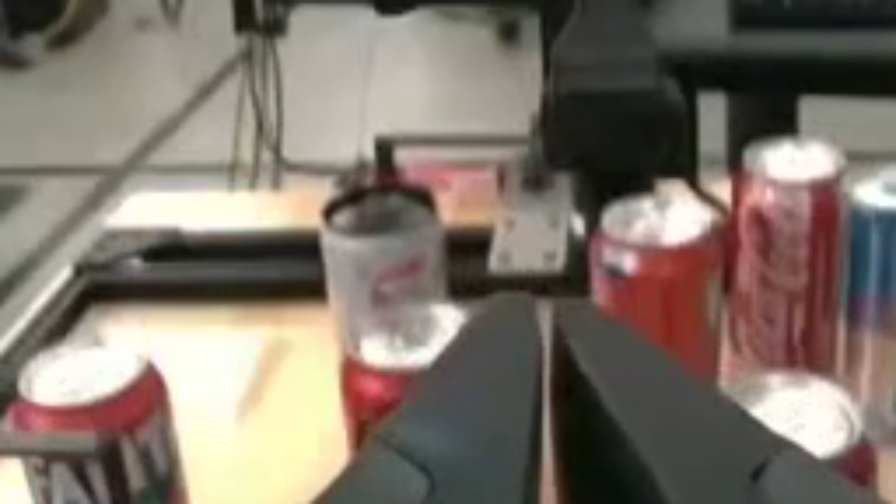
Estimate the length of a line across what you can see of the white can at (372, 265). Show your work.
Physical size ≈ 5.3 cm
Edges: (328, 271), (442, 256)
Size in the image = √((442 - 328)² + (271 - 256)²) = 115 px
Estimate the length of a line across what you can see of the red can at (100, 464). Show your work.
Physical size ≈ 6.1 cm
Edges: (30, 478), (178, 450)
Size in the image = √((178 - 30)² + (478 - 450)²) = 151 px
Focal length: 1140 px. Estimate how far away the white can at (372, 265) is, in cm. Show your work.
Depth = focal length · physical size / size in the image = 1140 · 5.3 / 115 = 52.5 cm
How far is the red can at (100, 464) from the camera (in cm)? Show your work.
Depth = focal length · physical size / size in the image = 1140 · 6.1 / 151 = 46.1 cm
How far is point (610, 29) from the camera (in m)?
0.681
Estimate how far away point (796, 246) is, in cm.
60.7
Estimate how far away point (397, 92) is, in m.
3.505
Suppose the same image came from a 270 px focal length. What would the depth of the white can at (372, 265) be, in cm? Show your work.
Depth = focal length · physical size / size in the image = 270 · 5.3 / 115 = 12.4 cm
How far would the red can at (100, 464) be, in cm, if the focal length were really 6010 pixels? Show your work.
Depth = focal length · physical size / size in the image = 6010 · 6.1 / 151 = 242.8 cm
